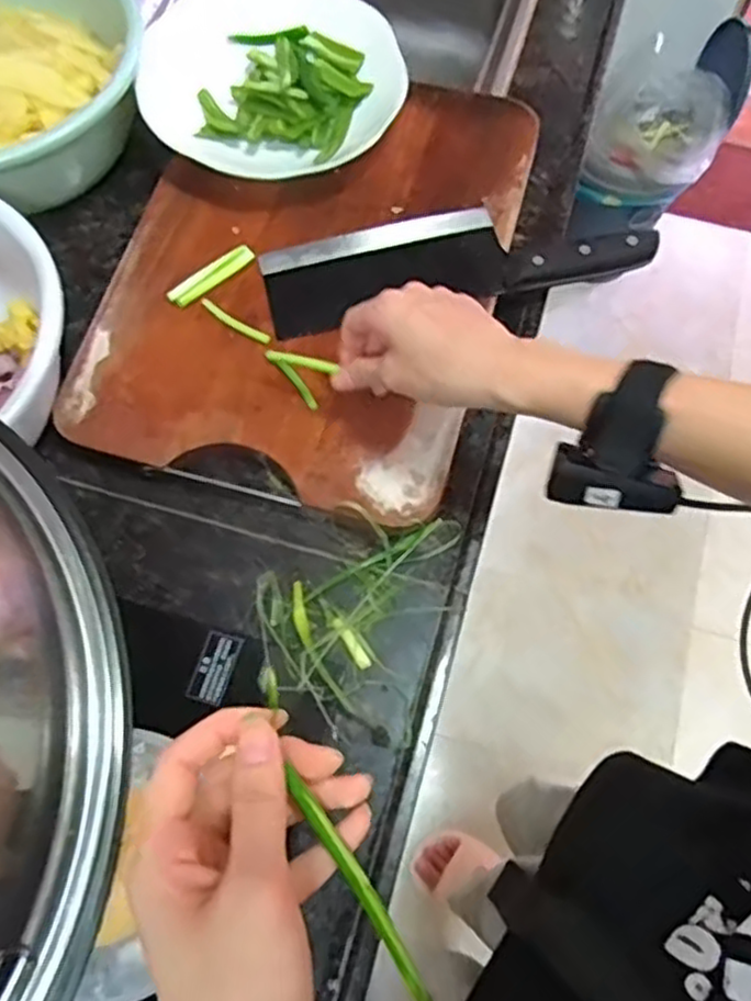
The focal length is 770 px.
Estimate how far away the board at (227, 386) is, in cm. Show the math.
Opposite edges: (422, 84), (308, 507)
Real size ≈ 33.8 cm
Size in pixels = √((422 - 308)² + (507 - 84)²) = 438 px
Distance = focal length × real size / size in pixels = 770 × 33.8 / 438 = 59.4 cm
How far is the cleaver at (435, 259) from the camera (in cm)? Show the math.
Opposite edges: (267, 303), (654, 229)
Real size ≈ 30.0 cm
Size in pixels = √((654 - 267)² + (303 - 229)²) = 394 px
Distance = focal length × real size / size in pixels = 770 × 30.0 / 394 = 58.6 cm
